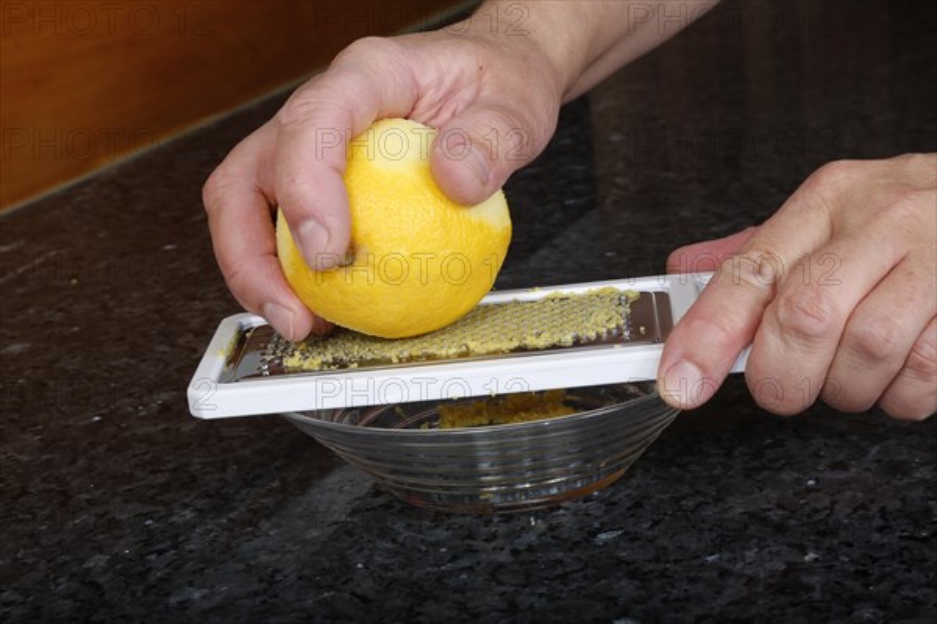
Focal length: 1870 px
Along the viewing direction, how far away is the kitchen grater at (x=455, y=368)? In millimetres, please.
581 millimetres
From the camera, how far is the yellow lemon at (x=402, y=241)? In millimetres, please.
595 millimetres
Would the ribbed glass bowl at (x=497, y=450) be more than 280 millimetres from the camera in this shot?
yep
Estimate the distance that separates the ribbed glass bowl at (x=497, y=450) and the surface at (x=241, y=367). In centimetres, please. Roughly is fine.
9 centimetres
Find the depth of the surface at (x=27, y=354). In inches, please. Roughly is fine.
32 inches
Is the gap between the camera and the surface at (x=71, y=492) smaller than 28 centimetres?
nope
